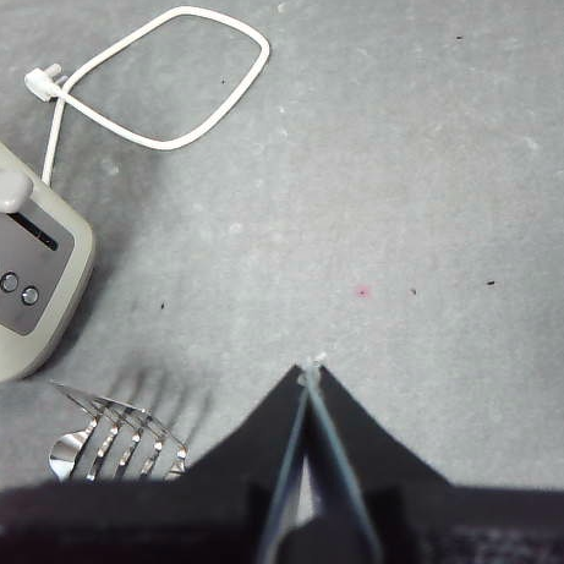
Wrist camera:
Operator: how do i move the hand so it points straight at the rack at (119, 437), left/right and up/down
A rough figure will do. Reply in plain English.
Robot: Needs 14 cm left and 18 cm down to point at the rack at (119, 437).
Operator: What's the approach distance from the fingertips to the rack at (119, 437)? A rough figure will do. Reply in plain English.
Robot: Something like 20 cm.
